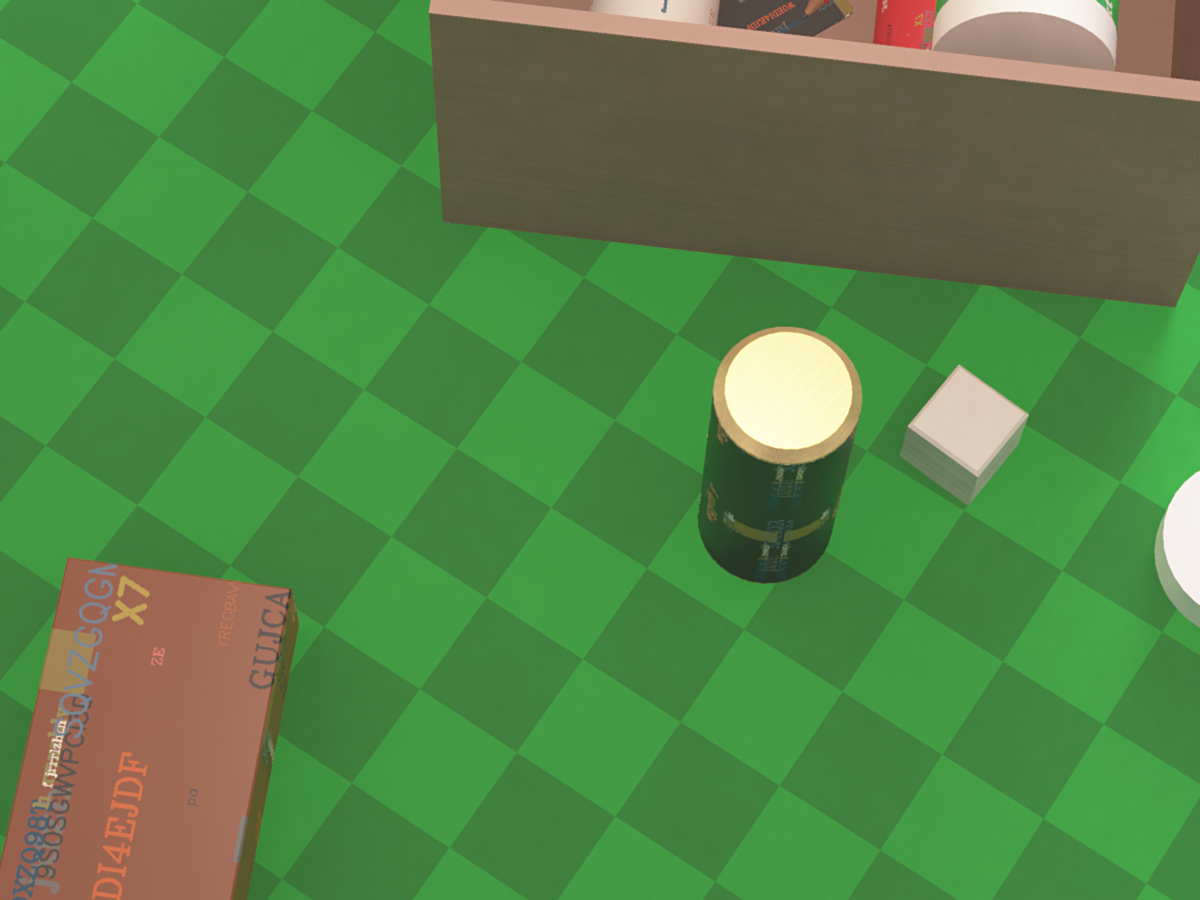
Prompt: Estimate the distance from the camera to the block at (963, 435).
Options: 1.234 m | 2.426 m
Response: 1.234 m

Prompt: how about the can at (777, 453), is it farther than 0.6 m from the camera
Options: Yes | No
Response: Yes

Prompt: what is distance between the block at (963, 435) and the can at (777, 453)
Options: 0.087 m | 0.056 m | 0.136 m
Response: 0.136 m

